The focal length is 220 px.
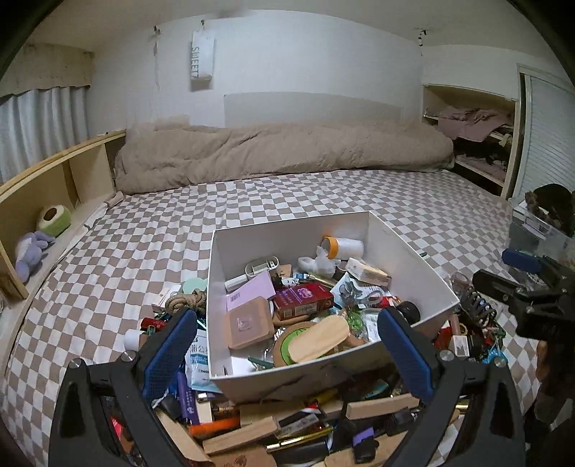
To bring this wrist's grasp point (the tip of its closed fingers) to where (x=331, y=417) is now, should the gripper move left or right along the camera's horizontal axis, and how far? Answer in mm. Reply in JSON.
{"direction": "right", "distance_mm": 54}

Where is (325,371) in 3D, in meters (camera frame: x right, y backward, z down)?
(0.040, -0.191, 0.124)

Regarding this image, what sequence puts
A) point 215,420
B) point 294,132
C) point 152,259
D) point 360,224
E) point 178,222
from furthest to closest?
point 294,132
point 178,222
point 152,259
point 360,224
point 215,420

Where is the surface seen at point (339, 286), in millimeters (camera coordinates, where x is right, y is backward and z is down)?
(94, -370, 69)

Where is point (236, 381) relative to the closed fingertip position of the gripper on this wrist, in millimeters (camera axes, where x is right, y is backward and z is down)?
(-44, -41, 89)

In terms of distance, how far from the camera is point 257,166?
935 millimetres

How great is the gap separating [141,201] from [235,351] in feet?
2.496

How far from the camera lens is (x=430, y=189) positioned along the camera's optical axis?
851 mm

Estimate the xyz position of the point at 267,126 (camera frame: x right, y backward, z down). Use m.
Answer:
(-0.089, -1.023, -0.620)

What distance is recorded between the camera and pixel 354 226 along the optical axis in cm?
42.7

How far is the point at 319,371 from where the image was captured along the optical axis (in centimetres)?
18.8

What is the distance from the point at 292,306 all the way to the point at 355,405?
16.4 cm

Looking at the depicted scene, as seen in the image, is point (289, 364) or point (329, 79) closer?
point (289, 364)

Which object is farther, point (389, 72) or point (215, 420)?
point (389, 72)

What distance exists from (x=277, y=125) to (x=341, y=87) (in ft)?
1.680

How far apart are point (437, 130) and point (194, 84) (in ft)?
4.905

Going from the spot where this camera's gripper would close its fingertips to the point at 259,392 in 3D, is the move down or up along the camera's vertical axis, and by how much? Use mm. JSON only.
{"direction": "down", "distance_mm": 121}

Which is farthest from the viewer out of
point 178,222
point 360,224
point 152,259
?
point 178,222

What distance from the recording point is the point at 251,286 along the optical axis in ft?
1.203

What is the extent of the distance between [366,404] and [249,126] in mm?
1178

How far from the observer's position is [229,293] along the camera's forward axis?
39.7 centimetres

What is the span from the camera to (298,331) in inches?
11.43

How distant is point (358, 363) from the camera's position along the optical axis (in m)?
0.208

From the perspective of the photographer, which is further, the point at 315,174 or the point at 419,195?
the point at 315,174

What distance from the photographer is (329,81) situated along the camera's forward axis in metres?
1.026

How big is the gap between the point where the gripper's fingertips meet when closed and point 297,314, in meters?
0.195

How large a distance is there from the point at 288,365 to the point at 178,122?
1145 mm
